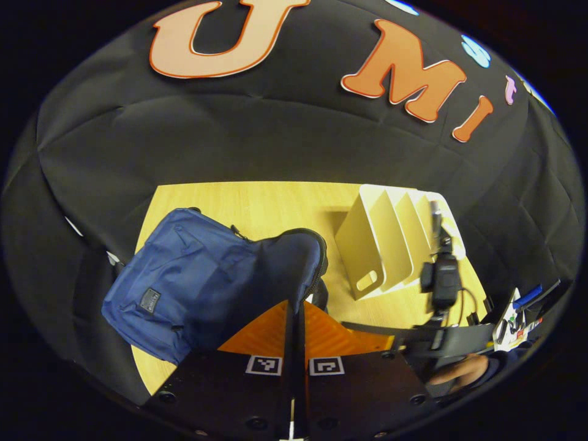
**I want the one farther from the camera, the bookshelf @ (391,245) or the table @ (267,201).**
The table lies farther out.

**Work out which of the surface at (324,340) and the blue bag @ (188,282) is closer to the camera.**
Should be the surface at (324,340).

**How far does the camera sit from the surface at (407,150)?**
Maybe 576 millimetres.

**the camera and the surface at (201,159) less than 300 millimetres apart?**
no

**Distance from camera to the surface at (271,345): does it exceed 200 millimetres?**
no

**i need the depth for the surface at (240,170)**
That's 568 millimetres.

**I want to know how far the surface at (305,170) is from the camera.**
It's 618 millimetres away.

